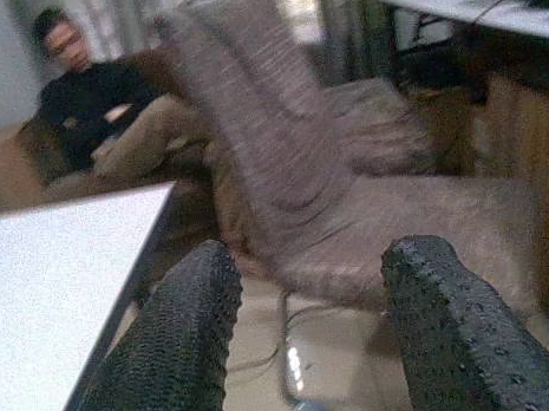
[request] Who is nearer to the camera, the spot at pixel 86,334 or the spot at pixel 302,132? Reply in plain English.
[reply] Comparing the spot at pixel 86,334 with the spot at pixel 302,132, the nearer to the camera is the spot at pixel 86,334.
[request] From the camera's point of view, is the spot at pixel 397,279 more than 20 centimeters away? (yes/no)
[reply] no
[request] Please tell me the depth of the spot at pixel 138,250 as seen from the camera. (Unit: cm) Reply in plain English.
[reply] Along the camera's viewing axis, the spot at pixel 138,250 is 47.1 centimeters out.
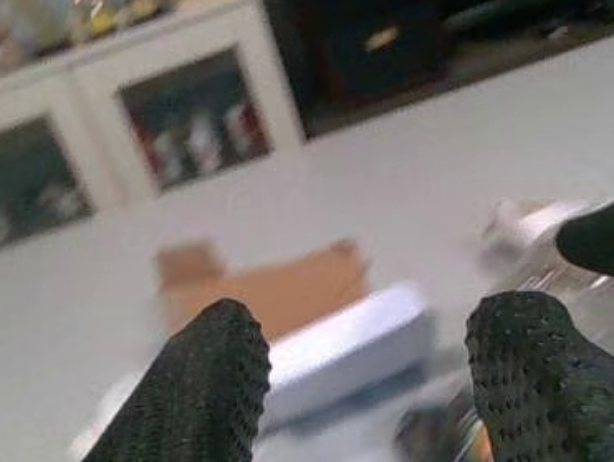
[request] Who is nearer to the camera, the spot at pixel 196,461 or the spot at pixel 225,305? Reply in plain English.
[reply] Comparing the spot at pixel 196,461 with the spot at pixel 225,305, the nearer to the camera is the spot at pixel 196,461.
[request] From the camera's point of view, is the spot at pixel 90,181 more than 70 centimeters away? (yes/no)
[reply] yes
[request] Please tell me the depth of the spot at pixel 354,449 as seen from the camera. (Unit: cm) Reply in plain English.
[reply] Along the camera's viewing axis, the spot at pixel 354,449 is 34.1 centimeters out.
